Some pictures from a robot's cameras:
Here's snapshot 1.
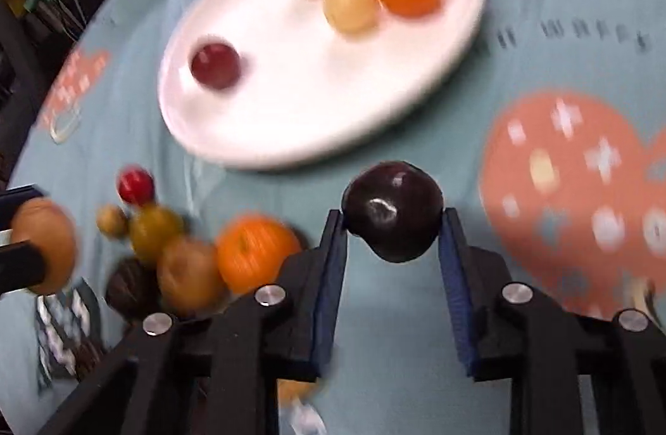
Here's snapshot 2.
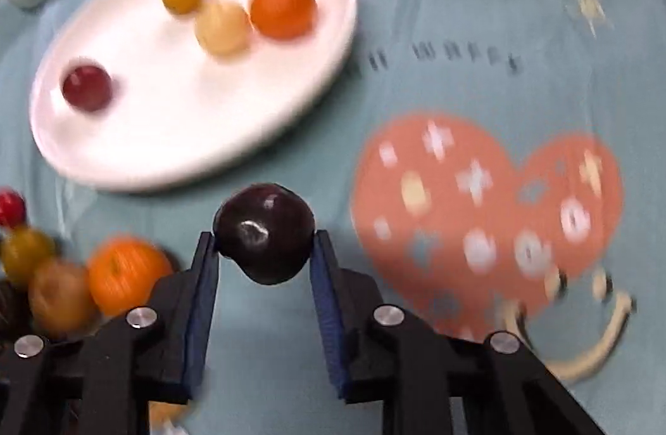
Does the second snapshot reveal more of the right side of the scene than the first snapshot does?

yes

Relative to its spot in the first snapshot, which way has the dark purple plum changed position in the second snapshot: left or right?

left

